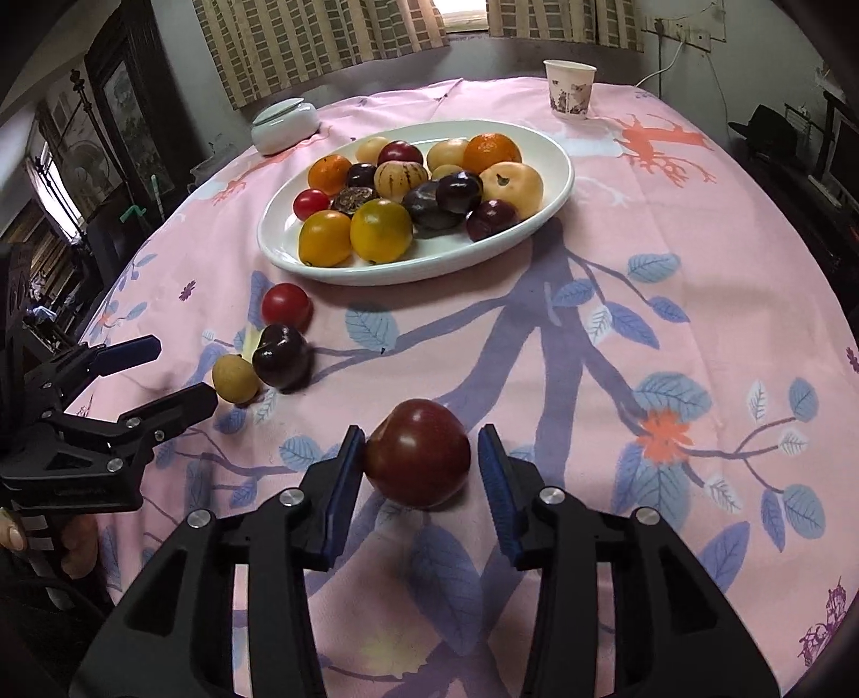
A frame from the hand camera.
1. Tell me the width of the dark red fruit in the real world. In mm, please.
38 millimetres
